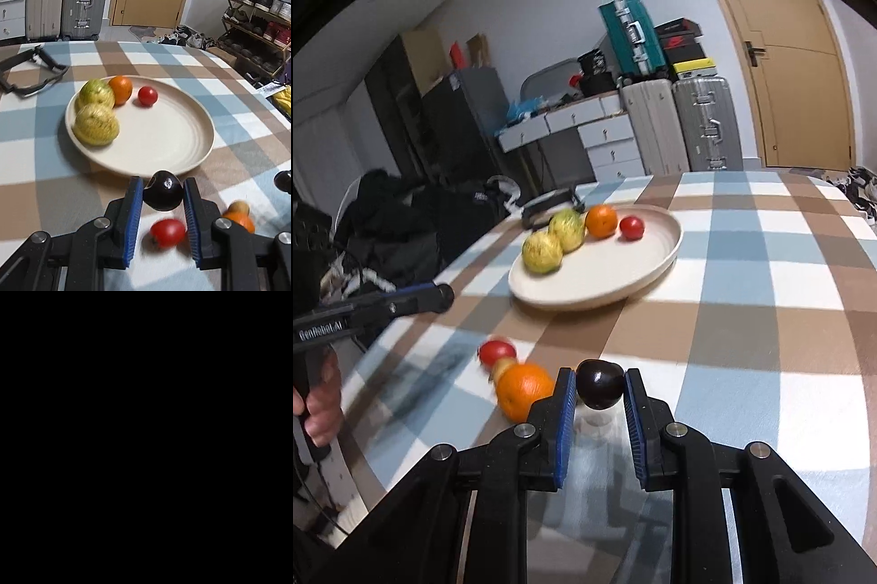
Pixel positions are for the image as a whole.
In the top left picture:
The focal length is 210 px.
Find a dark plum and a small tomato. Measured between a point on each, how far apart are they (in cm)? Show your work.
Dark plum: pixel (163, 194), depth ≈ 12.2 cm
Small tomato: pixel (148, 95), depth ≈ 31.3 cm
Difference across the image ≈ 9.3 cm
Depth difference = 31.3 − 12.2 = 19.1 cm
Straight-line distance = √(difference across the image² + depth difference²) = √(9.3² + 19.1²) = 21.2 cm
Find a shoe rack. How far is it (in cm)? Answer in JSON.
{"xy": [264, 14], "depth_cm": 137.7}
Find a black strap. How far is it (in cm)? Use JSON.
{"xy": [29, 71], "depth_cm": 33.0}
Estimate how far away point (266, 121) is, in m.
0.40
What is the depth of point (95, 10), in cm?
142.4
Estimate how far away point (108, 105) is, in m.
0.26
